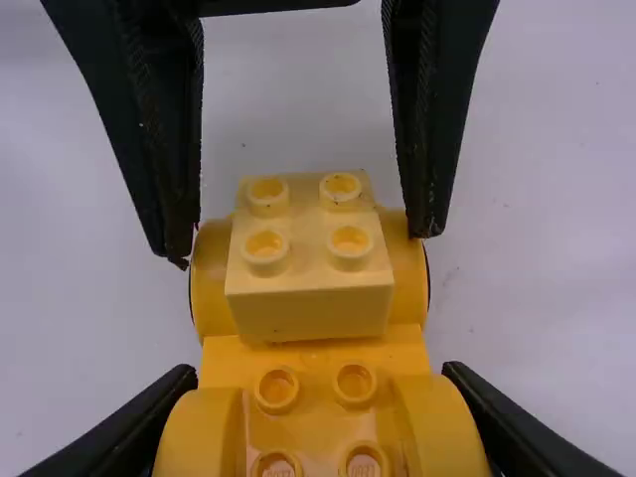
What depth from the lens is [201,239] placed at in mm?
96

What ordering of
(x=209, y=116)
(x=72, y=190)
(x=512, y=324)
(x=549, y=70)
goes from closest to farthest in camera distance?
(x=512, y=324) < (x=72, y=190) < (x=209, y=116) < (x=549, y=70)

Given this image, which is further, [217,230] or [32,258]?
[32,258]

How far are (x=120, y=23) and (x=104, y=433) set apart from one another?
0.068 meters

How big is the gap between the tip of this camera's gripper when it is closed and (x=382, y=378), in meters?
0.017

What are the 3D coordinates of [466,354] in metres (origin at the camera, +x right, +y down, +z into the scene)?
(0.042, 0.032, 0.110)

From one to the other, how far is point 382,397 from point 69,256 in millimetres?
118

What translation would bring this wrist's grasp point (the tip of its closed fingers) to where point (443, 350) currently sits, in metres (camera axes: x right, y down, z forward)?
(0.035, -0.004, 0.016)

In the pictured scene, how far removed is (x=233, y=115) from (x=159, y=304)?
0.104 m

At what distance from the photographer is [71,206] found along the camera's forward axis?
5.99 inches

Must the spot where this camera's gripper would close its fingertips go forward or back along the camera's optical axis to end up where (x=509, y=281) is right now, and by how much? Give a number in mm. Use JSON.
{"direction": "forward", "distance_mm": 30}

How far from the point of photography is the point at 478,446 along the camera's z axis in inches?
2.53

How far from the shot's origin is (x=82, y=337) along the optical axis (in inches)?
4.59

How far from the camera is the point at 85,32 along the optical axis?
2.58 inches

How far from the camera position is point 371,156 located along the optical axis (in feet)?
0.545

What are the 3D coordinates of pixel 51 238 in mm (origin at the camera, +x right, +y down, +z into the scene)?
(-99, -2, 142)

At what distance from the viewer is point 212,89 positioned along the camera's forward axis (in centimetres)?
20.4

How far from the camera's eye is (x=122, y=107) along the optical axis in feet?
0.233

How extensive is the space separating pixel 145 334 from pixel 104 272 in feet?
0.101

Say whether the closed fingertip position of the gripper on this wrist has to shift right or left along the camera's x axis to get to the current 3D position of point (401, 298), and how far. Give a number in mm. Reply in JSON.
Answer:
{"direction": "right", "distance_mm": 19}

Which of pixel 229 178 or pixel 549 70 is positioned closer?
pixel 229 178

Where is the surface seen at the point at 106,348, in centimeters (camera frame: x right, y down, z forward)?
(-6.3, 3.1, 11.4)

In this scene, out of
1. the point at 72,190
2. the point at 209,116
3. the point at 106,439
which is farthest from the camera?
the point at 209,116

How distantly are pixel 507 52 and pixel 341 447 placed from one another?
233 millimetres

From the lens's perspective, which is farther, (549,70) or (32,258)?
(549,70)

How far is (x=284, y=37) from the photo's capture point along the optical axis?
9.53 inches

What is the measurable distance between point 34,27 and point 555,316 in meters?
0.347
